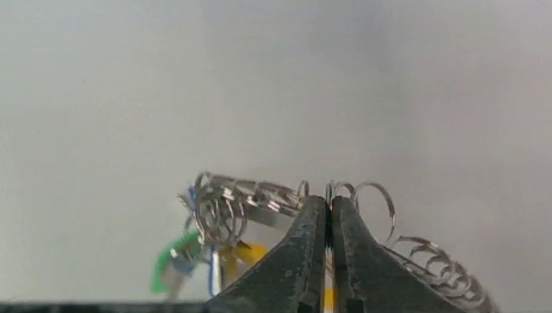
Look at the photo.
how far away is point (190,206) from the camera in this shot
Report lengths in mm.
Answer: Roughly 268 millimetres.
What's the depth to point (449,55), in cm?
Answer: About 33.7 centimetres from the camera.
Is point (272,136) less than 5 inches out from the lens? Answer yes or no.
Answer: no
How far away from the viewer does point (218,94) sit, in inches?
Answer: 11.7 inches.
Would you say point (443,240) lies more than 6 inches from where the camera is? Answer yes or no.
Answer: yes
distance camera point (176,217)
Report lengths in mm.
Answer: Depth: 265 millimetres.
